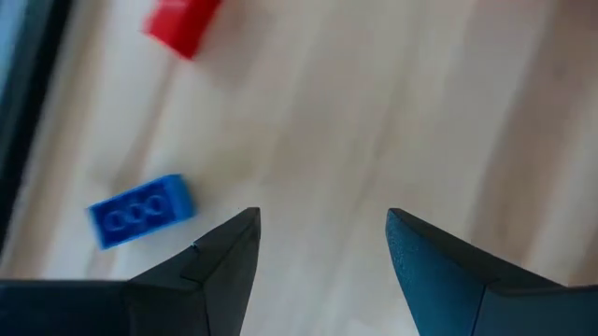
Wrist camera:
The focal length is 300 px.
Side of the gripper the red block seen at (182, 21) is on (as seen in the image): left
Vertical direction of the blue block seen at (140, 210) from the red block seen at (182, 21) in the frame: down
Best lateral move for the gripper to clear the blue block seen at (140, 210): right.
